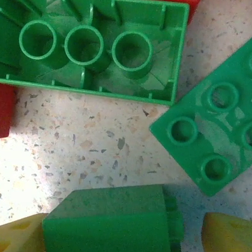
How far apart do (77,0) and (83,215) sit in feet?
0.226

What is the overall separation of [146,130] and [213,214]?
0.040 m

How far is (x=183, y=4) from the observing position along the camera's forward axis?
0.251 feet

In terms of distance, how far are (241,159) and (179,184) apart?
29mm

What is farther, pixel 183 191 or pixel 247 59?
pixel 183 191

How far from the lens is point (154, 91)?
0.096m

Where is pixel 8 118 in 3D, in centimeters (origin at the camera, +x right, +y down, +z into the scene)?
(-4.9, -0.3, 10.2)

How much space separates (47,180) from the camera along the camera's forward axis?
106mm

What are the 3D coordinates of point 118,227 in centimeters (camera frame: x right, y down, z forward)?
(-0.2, 3.0, 7.2)

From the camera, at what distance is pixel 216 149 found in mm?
81

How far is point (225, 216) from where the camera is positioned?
0.083 metres

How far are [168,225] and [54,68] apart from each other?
70mm

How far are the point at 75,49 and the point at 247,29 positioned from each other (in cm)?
6.6

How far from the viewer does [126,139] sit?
0.103 metres

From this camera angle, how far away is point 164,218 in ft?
0.232

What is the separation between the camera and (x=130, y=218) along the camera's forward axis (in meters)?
0.072

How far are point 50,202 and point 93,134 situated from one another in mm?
35

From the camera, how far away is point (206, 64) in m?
0.099

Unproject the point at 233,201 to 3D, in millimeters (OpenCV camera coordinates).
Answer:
(43, 30, 100)

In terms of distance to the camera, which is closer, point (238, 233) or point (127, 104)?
point (238, 233)

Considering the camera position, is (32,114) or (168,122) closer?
(168,122)
